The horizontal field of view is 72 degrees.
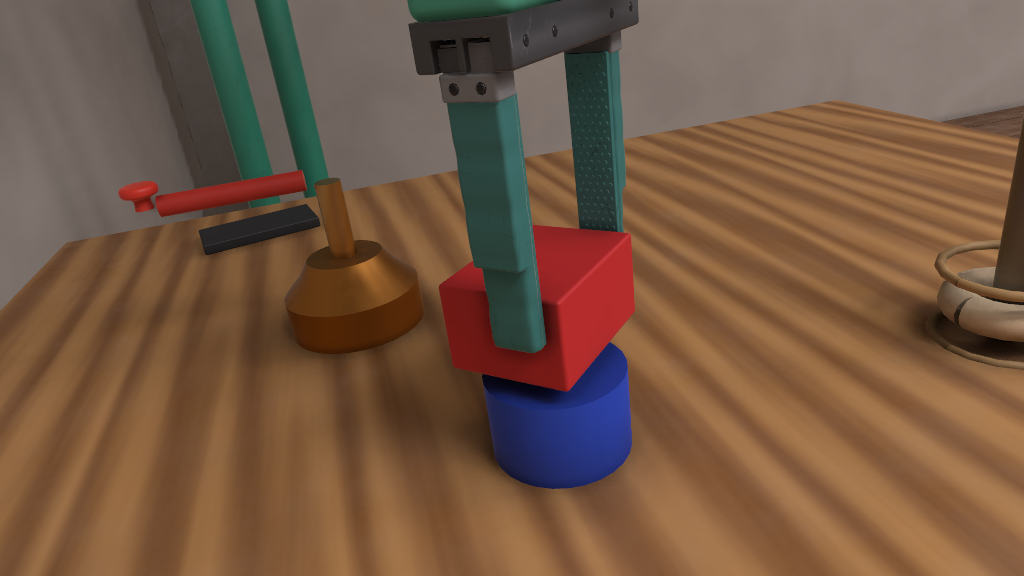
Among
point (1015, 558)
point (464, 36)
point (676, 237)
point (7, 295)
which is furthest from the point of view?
point (7, 295)

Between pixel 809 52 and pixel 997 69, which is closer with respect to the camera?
pixel 809 52

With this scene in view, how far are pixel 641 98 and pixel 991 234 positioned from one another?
8.758 feet

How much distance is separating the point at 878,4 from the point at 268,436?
3637 mm

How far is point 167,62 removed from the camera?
2.58 m

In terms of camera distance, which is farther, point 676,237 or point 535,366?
point 676,237

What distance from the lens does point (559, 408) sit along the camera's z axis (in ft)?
1.15

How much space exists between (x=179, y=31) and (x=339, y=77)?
0.61 meters

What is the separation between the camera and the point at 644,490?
363mm

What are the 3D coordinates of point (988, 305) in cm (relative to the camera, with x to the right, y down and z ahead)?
(28.7, 1.1, 42.3)

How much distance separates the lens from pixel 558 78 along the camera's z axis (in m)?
3.00

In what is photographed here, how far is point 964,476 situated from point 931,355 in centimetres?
11.6

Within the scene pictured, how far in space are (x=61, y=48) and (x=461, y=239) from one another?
1.37 m

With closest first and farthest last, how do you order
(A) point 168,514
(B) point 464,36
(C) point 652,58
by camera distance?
1. (B) point 464,36
2. (A) point 168,514
3. (C) point 652,58

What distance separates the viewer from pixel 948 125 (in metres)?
0.90

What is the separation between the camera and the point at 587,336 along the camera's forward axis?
35.5 cm

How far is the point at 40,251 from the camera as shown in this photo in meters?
1.26

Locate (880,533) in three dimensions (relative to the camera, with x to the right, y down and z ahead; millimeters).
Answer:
(167, 111, 319)

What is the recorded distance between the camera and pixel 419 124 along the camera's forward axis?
2928 millimetres

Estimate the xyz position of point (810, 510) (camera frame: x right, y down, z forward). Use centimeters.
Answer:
(14.3, 10.7, 33.7)

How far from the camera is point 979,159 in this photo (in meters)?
0.76

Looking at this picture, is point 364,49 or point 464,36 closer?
point 464,36

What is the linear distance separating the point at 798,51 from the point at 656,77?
0.71m
